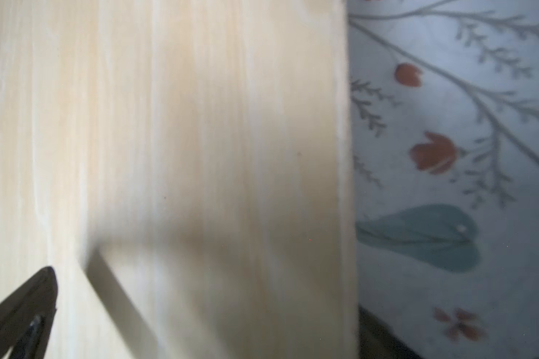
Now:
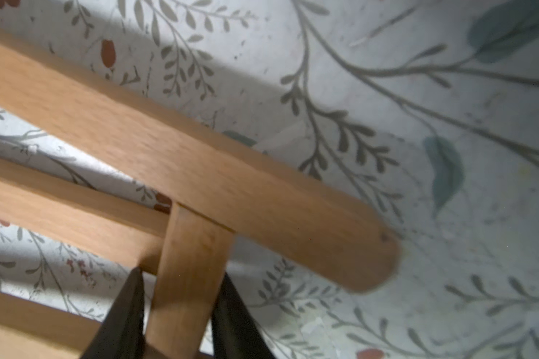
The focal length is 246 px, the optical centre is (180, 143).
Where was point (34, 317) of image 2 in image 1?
out of view
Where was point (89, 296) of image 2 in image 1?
out of view
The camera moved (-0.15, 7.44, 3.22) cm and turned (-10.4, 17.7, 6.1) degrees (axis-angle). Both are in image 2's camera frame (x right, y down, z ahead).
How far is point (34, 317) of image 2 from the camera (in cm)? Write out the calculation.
In image 1: out of view, so can't triangulate
Depth ≈ 10.4 cm
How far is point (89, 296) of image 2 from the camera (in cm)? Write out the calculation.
In image 1: out of view, so can't triangulate
Depth ≈ 12.3 cm
